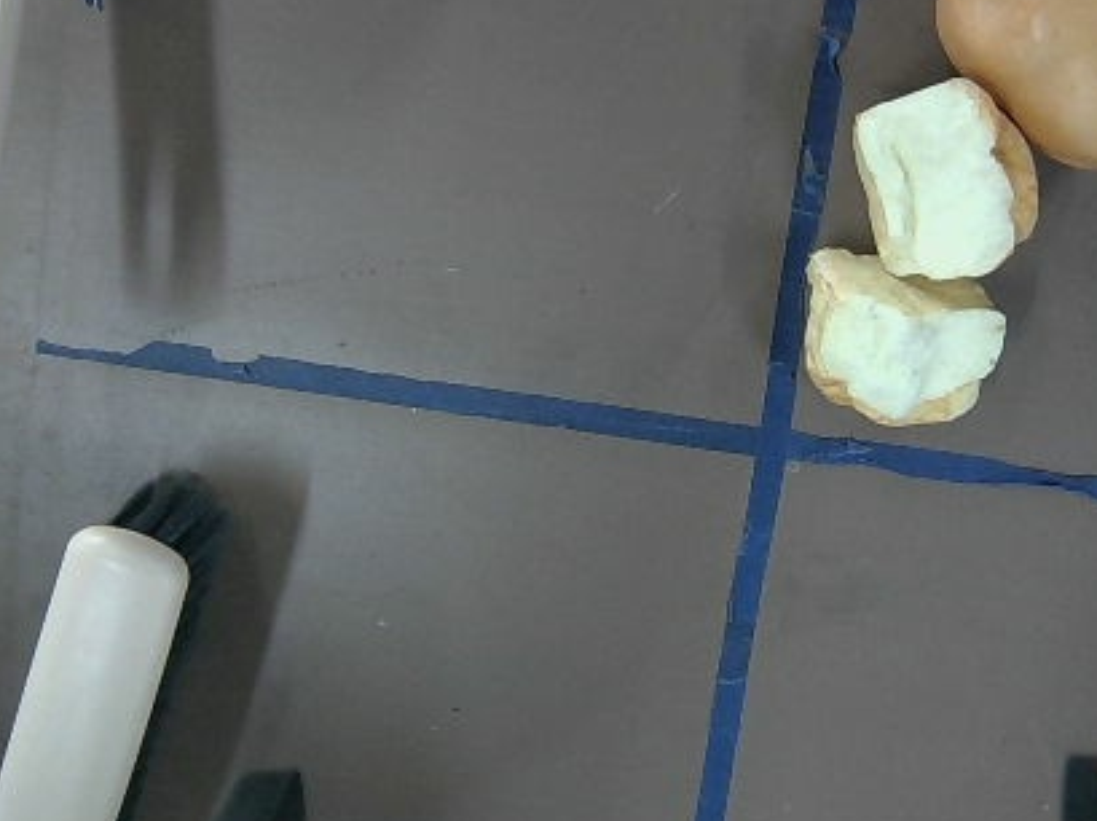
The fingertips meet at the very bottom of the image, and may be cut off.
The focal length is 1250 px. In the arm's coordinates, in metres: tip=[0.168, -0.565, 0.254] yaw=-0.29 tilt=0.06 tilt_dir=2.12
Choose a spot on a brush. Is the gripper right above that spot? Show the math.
Brush: at (132, 578)
Going straight down, the gripper lands at: (653, 458)
Error right in the picture ≈ -0.169 m
Error up in the picture ≈ -0.032 m
Picture right, in the arm's axes = (cos(yaw), sin(yaw)) = (cos(-0.29), sin(-0.29)) = (0.958, -0.286)
Picture up, in the arm's axes = (-sin(yaw), cos(yaw)) = (0.286, 0.958)
Move = error right × picture right + error up × picture up = -0.169 × (0.958, -0.286) + (-0.032) × (0.286, 0.958) = (-0.171, 0.018) m
Target = tip + move = (0.168, -0.565) + (-0.171, 0.018) = (-0.003, -0.547) m
Length of the move = √((-0.171)² + 0.018²) = 0.172 m
Lined up (within 0.02 m)? 0.172 ≥ 0.02, so no
